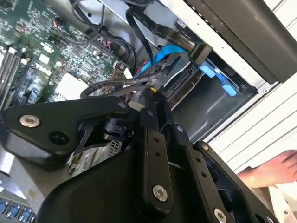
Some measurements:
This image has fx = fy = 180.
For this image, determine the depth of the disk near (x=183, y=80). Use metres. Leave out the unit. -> 0.183
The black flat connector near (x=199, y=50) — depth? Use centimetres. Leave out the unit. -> 12.0
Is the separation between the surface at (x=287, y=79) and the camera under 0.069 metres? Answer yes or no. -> no
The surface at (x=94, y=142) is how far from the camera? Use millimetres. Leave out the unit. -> 102
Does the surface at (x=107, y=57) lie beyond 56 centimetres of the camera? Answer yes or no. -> no
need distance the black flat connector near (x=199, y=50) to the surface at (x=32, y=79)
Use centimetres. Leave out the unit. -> 30.6
